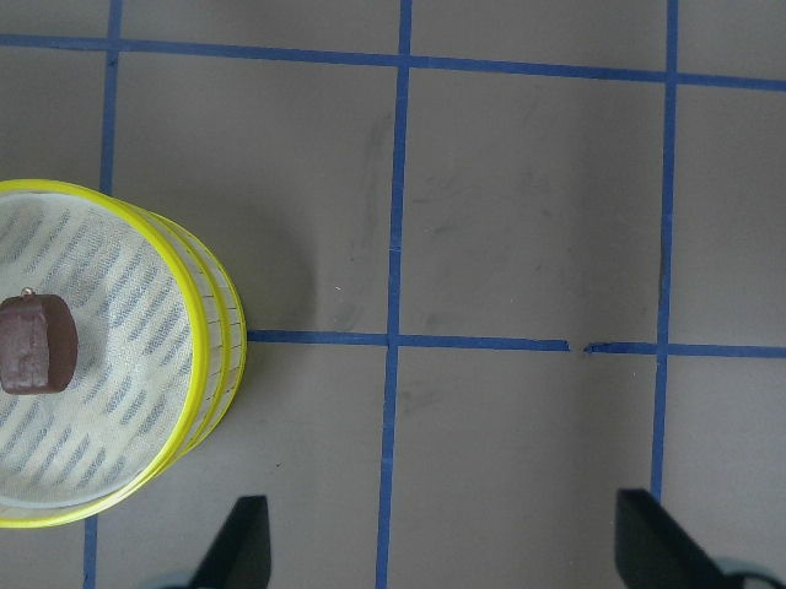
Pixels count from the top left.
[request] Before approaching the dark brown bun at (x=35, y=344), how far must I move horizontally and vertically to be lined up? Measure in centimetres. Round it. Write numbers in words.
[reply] left by twenty-three centimetres / up by one centimetre
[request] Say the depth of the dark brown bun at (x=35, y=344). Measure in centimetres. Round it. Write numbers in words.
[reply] thirty-four centimetres
